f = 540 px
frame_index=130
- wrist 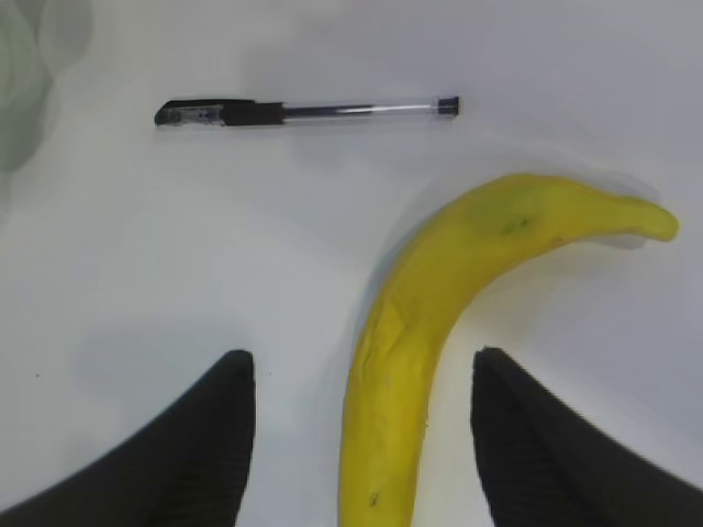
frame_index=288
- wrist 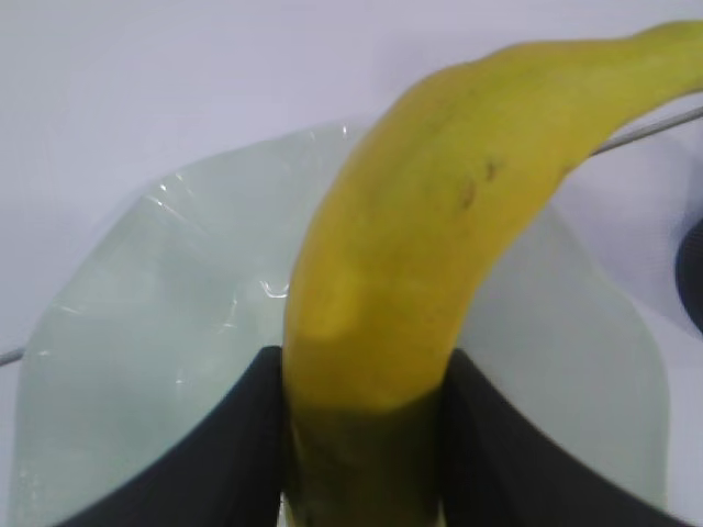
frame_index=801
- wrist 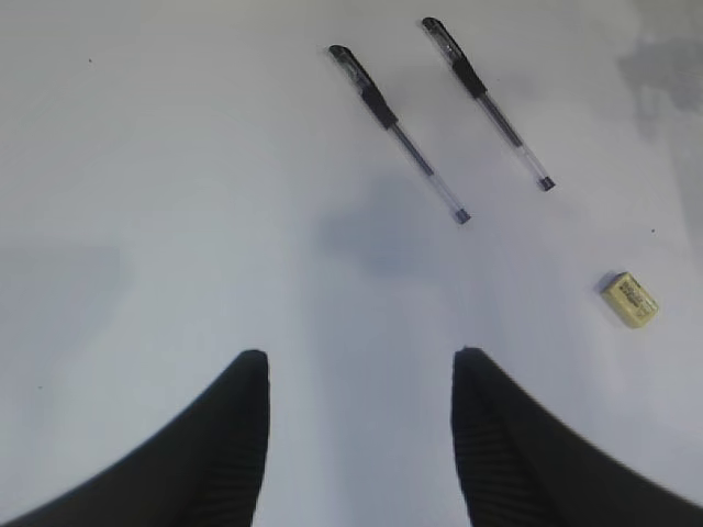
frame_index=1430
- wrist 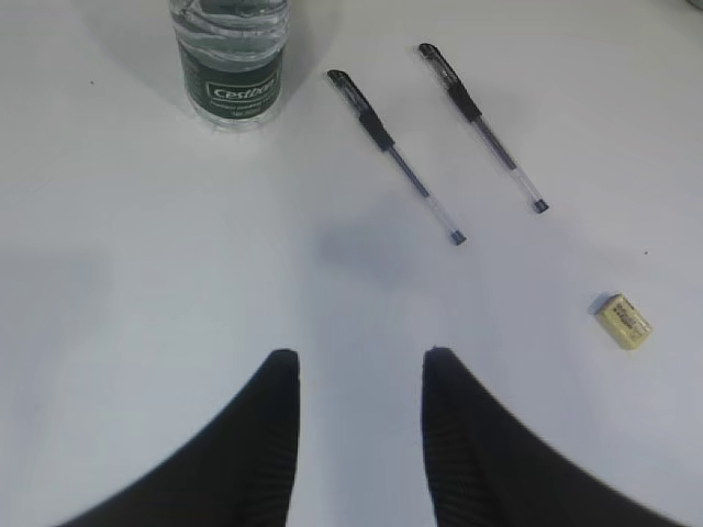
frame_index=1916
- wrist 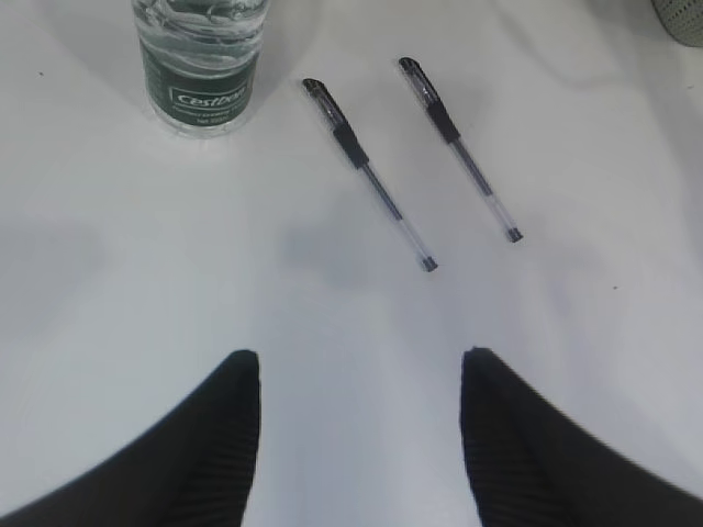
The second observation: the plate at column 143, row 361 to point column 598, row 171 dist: 0.22 m
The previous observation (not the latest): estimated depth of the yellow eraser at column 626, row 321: 0.37 m
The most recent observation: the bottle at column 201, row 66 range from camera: 0.25 m
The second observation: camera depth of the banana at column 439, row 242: 0.09 m
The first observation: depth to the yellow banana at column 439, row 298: 0.21 m
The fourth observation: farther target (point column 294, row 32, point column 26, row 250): Point column 294, row 32
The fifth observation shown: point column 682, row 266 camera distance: 0.41 m
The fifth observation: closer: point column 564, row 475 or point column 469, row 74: Point column 564, row 475
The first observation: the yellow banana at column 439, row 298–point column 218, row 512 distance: 0.13 m
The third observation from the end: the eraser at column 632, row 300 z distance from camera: 0.37 m
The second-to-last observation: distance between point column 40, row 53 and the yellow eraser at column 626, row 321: 0.42 m
